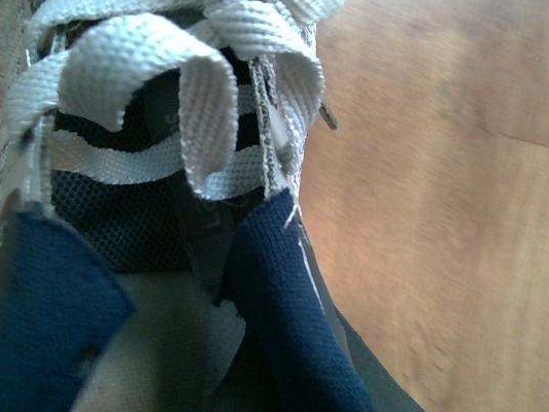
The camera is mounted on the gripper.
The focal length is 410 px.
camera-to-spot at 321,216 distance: 7.7 inches.
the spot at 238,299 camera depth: 2.8 inches.
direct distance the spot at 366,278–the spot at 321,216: 1.6 inches.
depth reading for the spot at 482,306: 9.4 inches.
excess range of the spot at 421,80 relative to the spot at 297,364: 5.6 inches.
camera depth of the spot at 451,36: 8.1 inches.
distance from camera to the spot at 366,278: 8.2 inches.
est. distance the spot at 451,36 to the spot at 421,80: 1.1 inches.
